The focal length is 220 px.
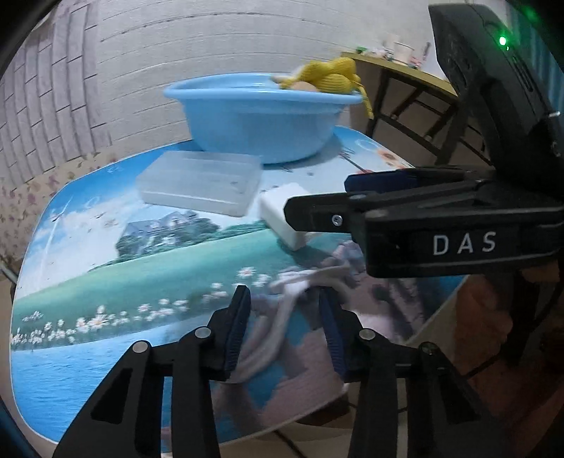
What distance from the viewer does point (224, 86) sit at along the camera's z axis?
296mm

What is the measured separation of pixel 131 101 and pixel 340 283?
79.1cm

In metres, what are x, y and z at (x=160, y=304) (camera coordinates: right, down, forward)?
(-0.080, 0.045, 0.119)

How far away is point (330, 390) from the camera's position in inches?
3.65

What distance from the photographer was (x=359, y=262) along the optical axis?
156mm

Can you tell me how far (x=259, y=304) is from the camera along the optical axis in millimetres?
128

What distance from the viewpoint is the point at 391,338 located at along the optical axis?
115 millimetres

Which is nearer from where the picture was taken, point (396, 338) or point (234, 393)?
point (234, 393)

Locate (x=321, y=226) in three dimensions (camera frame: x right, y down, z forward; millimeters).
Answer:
(18, -4, 104)

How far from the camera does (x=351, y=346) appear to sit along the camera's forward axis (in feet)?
0.235

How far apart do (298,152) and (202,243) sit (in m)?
0.148

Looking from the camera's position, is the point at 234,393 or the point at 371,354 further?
the point at 234,393

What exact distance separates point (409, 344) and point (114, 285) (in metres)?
0.212

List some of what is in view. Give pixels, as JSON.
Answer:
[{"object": "white cable", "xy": [282, 317]}]

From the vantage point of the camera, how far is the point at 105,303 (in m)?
0.110

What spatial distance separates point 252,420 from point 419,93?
1.032 metres

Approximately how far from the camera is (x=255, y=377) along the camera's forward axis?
9.7cm

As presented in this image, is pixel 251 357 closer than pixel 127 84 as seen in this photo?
Yes
